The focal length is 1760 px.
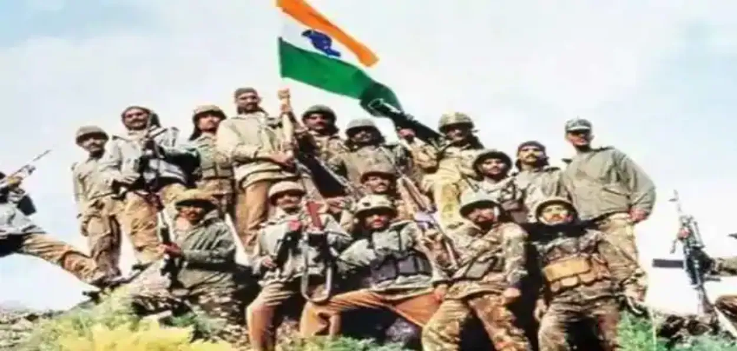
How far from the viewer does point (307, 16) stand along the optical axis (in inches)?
563

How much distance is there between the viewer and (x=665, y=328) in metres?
12.6

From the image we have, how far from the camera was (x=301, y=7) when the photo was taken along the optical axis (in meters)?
14.3

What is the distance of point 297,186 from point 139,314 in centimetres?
151

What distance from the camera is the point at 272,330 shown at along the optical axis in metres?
12.8

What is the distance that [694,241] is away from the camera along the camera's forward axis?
42.6ft

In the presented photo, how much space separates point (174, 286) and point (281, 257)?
0.81 meters

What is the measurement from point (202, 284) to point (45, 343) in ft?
3.94

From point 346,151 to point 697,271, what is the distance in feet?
9.52

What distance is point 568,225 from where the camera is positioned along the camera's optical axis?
41.7ft

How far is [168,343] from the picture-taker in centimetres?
1242

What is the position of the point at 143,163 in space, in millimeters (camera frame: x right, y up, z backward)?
(-1709, 92, -13414)

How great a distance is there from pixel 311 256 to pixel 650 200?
8.31 feet

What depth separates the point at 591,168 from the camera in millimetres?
13227

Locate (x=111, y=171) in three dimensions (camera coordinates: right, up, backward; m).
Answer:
(-1.97, 0.03, -13.52)

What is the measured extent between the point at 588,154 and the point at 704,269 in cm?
125

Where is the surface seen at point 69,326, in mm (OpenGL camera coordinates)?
(-2151, -1089, -12711)

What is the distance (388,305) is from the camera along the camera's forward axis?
41.4 ft
